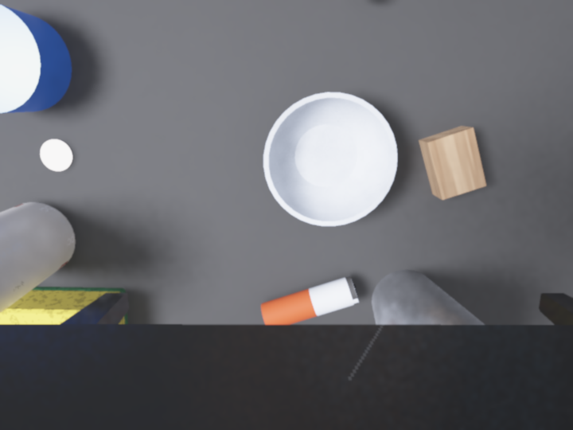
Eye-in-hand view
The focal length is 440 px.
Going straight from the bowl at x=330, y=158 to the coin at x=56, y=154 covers 19 centimetres.
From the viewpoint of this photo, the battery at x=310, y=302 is 32 centimetres away.
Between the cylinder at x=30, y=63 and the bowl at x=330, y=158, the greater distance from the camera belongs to the bowl.
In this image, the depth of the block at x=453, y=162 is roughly 29 centimetres.
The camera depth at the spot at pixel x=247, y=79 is 30 centimetres.
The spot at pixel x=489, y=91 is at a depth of 30 centimetres.
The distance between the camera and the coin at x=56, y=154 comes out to 31 centimetres.
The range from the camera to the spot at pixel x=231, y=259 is 33 centimetres.
